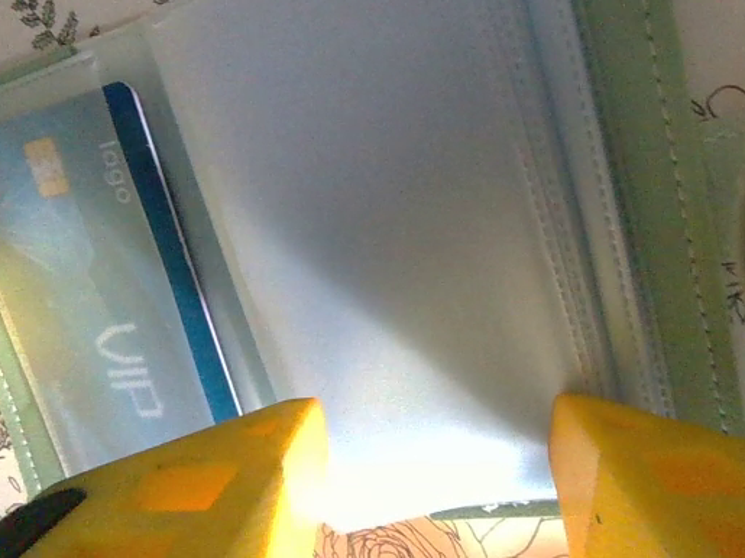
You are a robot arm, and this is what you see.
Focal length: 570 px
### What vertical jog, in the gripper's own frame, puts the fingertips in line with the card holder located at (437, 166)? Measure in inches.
For the arm to point straight at the card holder located at (437, 166), its up/down shift in the end effector's frame is 1.6 inches up.

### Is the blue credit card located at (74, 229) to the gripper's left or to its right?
I'd say left.

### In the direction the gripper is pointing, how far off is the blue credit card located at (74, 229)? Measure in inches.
Still 1.4 inches.

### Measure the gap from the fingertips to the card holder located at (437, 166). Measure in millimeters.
Around 43 millimeters to the card holder located at (437, 166).

